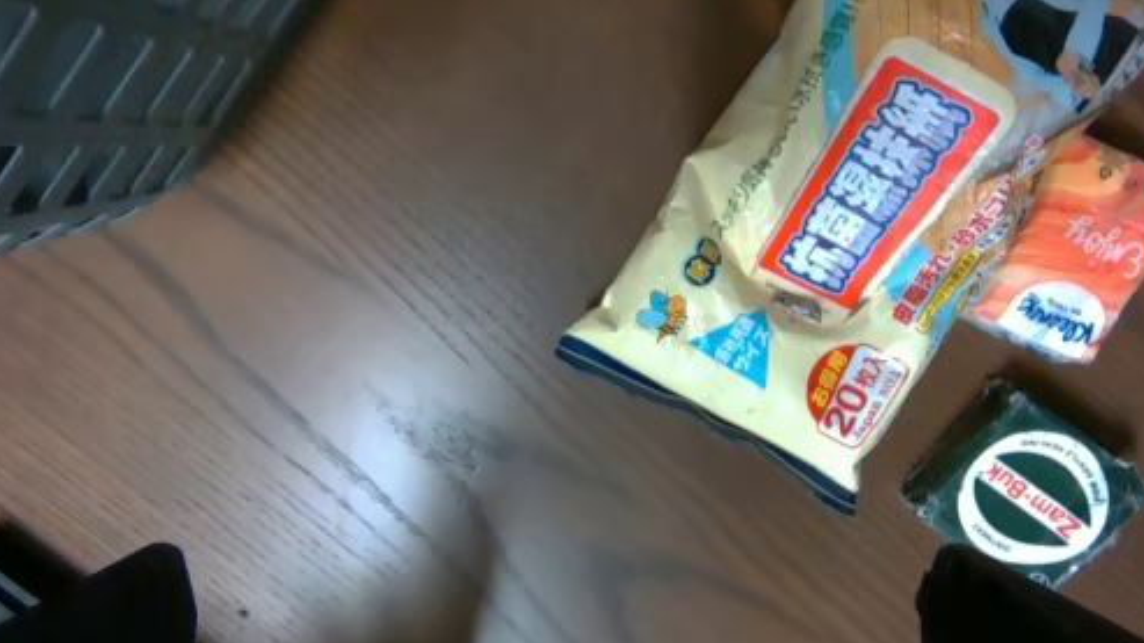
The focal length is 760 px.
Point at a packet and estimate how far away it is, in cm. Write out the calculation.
Position in the image: (1112, 207)
Endpoints: (1030, 349), (1136, 158)
Size in the image = √((1136 − 1030)² + (349 − 158)²) = 218 px
Actual size ≈ 7.6 cm
Distance from the camera = focal length × actual size / size in the image = 760 × 7.6 / 218 = 26.5 cm
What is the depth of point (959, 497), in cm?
29.3
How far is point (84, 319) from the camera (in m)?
0.337
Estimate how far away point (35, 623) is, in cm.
7.4
